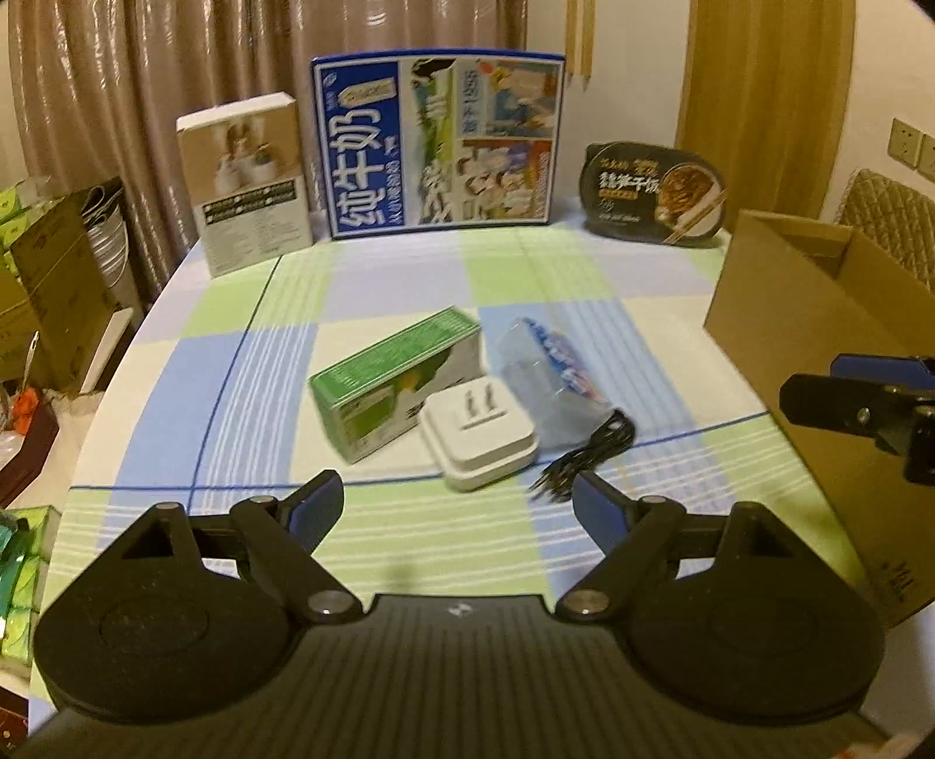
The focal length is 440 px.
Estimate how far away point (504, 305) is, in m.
0.403
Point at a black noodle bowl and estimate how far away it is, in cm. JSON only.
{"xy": [655, 191], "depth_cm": 48.1}
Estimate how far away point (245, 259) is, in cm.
45.1
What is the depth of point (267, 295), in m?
0.417
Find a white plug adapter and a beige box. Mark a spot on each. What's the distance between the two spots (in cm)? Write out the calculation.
White plug adapter: pixel (480, 438), depth ≈ 25.4 cm
Beige box: pixel (245, 180), depth ≈ 39.6 cm
Gap in the image plane ≈ 34.4 cm
Depth gap = 39.6 - 25.4 = 14.2 cm
Distance = √(gap in the image plane² + depth gap²) = √(34.4² + 14.2²) = 37.2 cm
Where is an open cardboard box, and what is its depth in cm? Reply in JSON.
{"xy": [817, 326], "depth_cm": 23.5}
